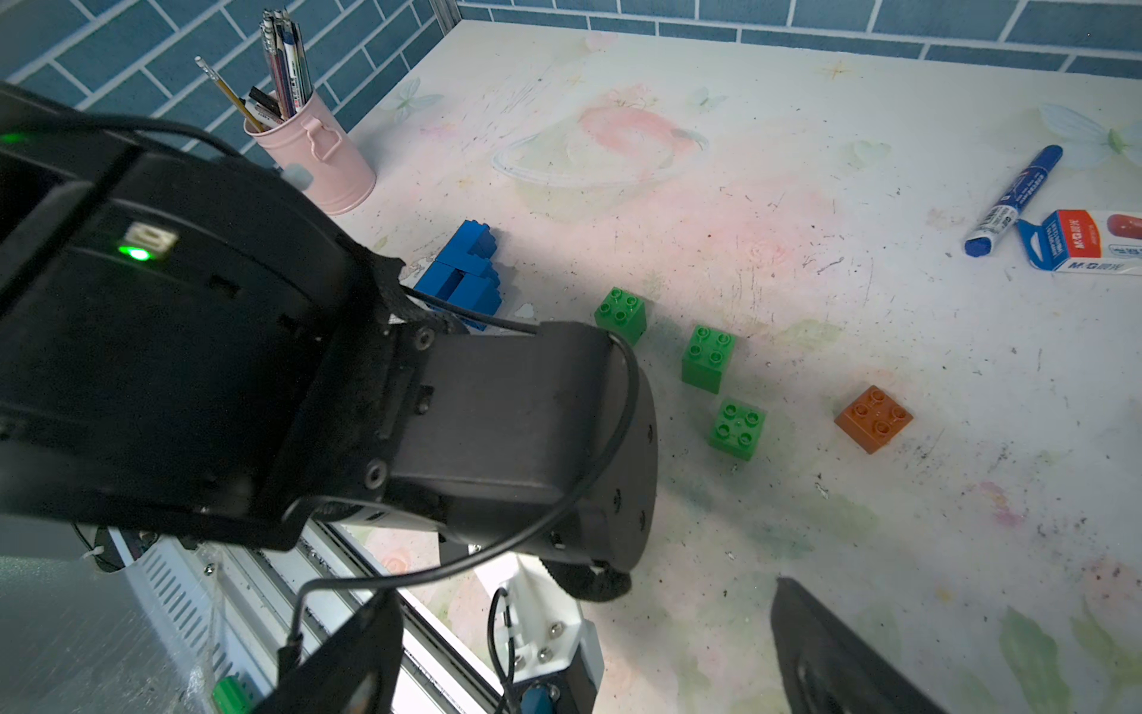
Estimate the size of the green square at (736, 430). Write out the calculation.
Actual size ≈ 3.7 cm
Opposite edges: (728, 453), (746, 404)
Size in the image = √((746 - 728)² + (453 - 404)²) = 52 px
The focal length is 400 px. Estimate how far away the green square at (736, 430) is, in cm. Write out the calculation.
Depth = focal length · actual size / size in the image = 400 · 3.7 / 52 = 28.5 cm
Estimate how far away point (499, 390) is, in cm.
10.2
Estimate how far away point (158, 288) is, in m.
0.08
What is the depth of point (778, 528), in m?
0.28
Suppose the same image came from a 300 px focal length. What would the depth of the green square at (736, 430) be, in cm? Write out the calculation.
Depth = focal length · actual size / size in the image = 300 · 3.7 / 52 = 21.3 cm
